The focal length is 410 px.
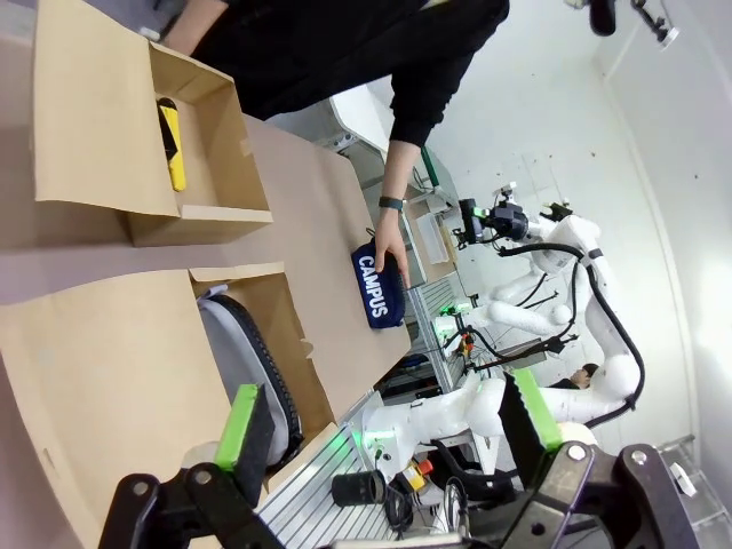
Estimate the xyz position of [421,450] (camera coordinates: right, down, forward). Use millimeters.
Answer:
(160, 491, 1129)

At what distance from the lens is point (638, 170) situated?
2.757 m

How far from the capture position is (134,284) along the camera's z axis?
32.3 cm

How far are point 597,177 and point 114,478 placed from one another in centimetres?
348.8

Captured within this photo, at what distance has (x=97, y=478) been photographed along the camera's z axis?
0.774 feet

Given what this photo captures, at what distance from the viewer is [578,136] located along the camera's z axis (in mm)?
2939

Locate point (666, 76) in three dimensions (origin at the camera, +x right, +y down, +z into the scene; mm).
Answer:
(2036, -1387, 2033)

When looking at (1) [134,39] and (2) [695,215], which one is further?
(2) [695,215]

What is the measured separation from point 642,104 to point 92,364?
3.477 metres

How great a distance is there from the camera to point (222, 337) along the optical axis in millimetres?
439

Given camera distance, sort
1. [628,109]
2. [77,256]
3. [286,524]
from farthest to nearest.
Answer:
1. [628,109]
2. [286,524]
3. [77,256]

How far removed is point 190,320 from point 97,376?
11.6 centimetres

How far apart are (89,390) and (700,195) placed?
3.177 m

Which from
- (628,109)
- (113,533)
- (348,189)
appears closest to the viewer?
(113,533)

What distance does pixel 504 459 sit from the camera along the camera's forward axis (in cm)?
232.6

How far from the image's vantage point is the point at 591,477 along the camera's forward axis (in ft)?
0.278

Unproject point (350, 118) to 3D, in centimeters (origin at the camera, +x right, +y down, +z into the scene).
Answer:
(-5.8, -60.4, 146.7)

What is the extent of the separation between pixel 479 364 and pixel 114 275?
2303 mm

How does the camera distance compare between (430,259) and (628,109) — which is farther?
(628,109)

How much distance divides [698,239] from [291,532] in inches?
121.16

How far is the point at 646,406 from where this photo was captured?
281.2 cm

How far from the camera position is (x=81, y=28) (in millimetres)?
271
